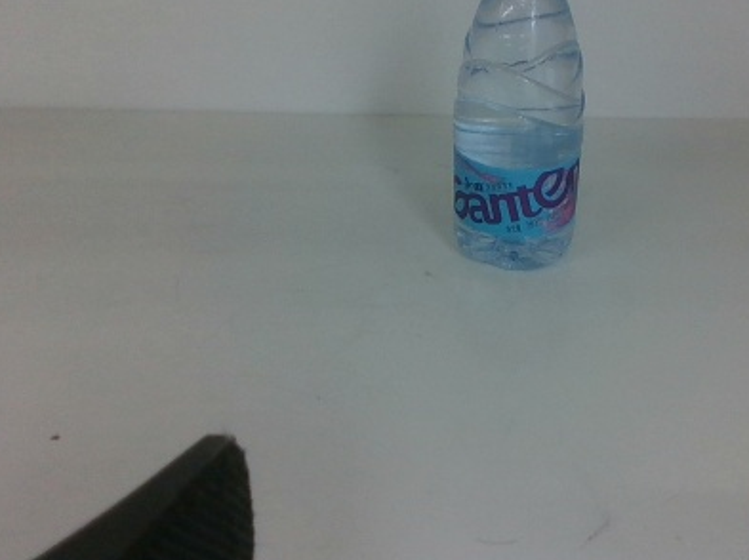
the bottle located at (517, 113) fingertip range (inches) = 12.2
